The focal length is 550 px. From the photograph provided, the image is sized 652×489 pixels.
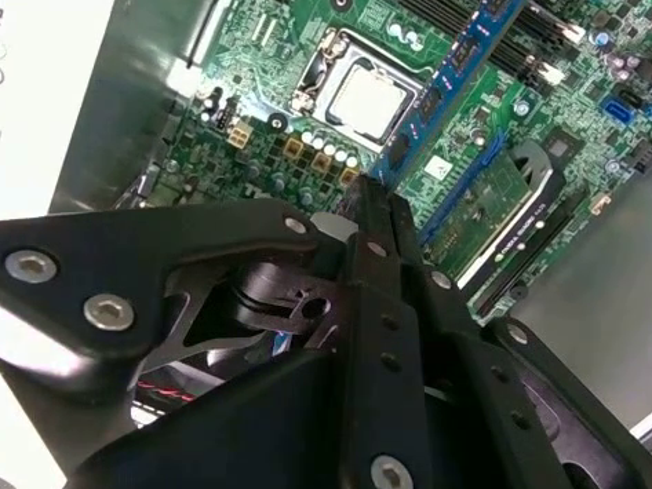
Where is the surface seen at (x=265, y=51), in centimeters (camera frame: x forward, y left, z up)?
(29.4, 3.2, 10.4)

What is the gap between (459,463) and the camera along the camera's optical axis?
3.25 inches

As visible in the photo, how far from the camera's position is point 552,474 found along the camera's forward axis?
77 millimetres

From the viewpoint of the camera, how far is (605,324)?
274 mm

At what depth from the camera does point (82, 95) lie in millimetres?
167

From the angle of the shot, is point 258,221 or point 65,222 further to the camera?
point 258,221

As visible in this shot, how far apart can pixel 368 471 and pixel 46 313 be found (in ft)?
0.15

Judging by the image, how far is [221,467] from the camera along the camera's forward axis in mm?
65

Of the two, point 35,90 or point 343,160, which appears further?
point 343,160

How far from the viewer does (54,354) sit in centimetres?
7.0

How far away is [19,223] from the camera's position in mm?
81

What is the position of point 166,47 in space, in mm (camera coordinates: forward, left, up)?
(244, 71, 88)

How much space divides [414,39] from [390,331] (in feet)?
0.73

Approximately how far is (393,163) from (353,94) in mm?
134

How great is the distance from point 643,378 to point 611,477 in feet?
0.51

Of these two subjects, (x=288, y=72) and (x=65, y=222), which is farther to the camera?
(x=288, y=72)

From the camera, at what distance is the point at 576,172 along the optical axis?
0.32m
